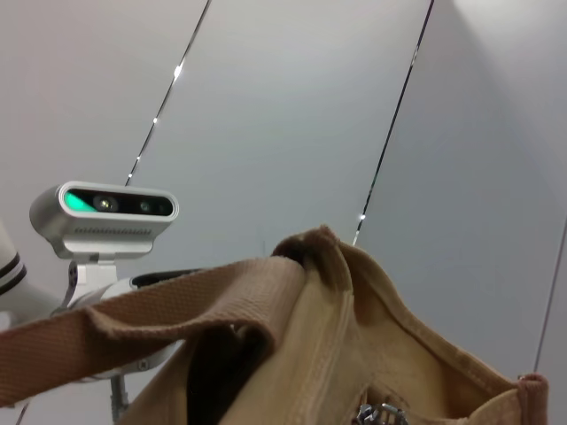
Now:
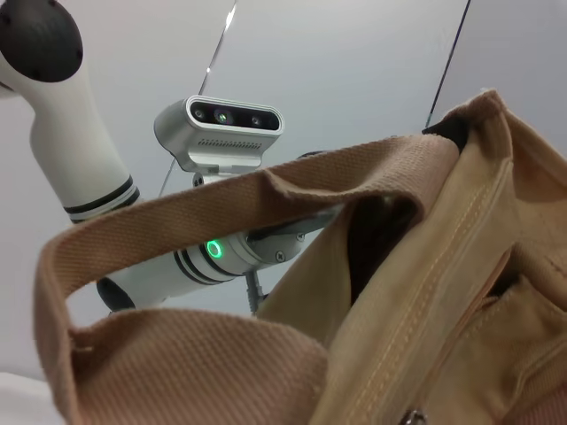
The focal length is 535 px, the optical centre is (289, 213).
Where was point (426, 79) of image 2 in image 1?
[362, 149]
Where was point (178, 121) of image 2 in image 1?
[52, 208]
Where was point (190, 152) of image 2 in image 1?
[66, 240]
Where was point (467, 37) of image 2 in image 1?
[400, 111]
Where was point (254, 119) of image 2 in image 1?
[143, 204]
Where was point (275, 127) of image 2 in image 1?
[168, 213]
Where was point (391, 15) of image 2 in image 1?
[327, 88]
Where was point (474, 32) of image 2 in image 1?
[407, 106]
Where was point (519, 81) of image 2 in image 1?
[447, 155]
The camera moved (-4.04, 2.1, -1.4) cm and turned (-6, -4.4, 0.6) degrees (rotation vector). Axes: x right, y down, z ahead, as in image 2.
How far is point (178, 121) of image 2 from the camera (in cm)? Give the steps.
In image 1: (52, 208)
Lens distortion: small
With the camera's turn undone = (52, 208) rotated by (6, 4.4, -0.6) degrees = (98, 155)
Disparity in x = 98 − 178 = -80 px
Pixels from centre = 98 − 289 = -191 px
Depth = (focal length × move right − pixels from centre × move ahead) / disparity = (535 × (-4.04) − (-191) × (-1.4)) / (-80) = (-2161.4 − 267.4) / (-80) = -2428.8 / (-80) = 30.4 cm
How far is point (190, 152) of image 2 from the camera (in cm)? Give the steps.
In image 1: (66, 240)
Lens distortion: small
With the camera's turn undone = (66, 240) rotated by (6, 4.4, -0.6) degrees = (113, 186)
Disparity in x = 113 − 190 = -77 px
Pixels from centre = 113 − 289 = -176 px
Depth = (focal length × move right − pixels from centre × move ahead) / disparity = (535 × (-4.04) − (-176) × (-1.4)) / (-77) = (-2161.4 − 246.4) / (-77) = -2407.8 / (-77) = 31.3 cm
